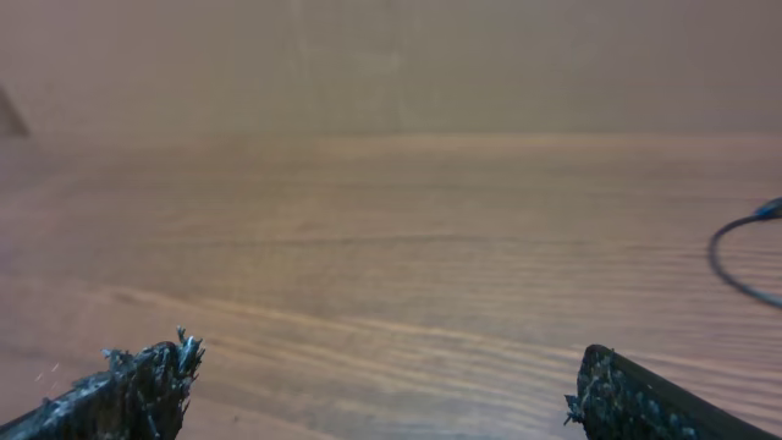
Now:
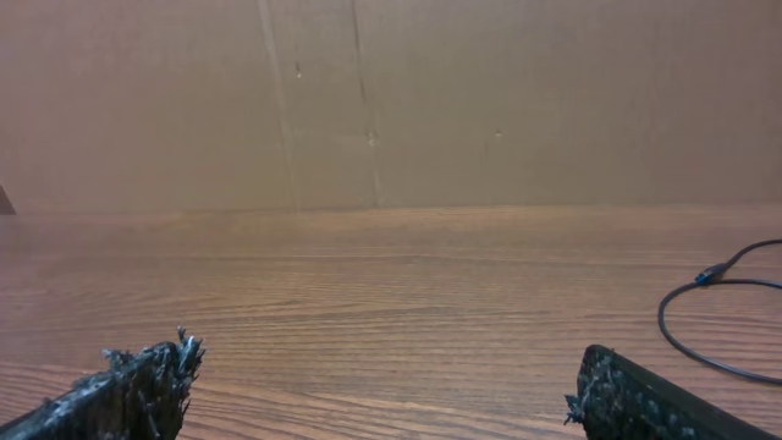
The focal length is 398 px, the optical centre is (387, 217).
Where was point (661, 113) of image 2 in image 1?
[733, 23]
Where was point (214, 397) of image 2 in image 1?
[233, 316]
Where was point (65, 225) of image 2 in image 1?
[78, 149]
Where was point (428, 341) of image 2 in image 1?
[454, 269]
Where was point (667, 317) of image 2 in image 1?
[719, 251]
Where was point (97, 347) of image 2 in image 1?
[114, 267]
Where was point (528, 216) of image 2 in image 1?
[563, 145]
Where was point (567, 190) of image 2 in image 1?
[608, 116]
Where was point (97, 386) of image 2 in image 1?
on the gripper
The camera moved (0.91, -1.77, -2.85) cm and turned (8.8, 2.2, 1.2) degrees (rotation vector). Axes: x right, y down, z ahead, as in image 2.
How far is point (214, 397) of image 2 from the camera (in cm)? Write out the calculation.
Same point in image 1: (233, 316)
Lens distortion: small
Without the rotation = (233, 316) rotated by (-8.8, -2.2, -1.2) degrees = (209, 390)
Parallax in y = 390 - 397 = -7 px, too small to triangulate
Depth by eye: about 33.3 cm
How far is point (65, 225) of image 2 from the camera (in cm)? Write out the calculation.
Same point in image 1: (78, 149)
Lens distortion: small
Without the rotation = (78, 149) rotated by (-8.8, -2.2, -1.2) degrees = (56, 216)
Parallax in x = 56 - 65 = -9 px, too small to triangulate
Depth by eye: about 76.2 cm
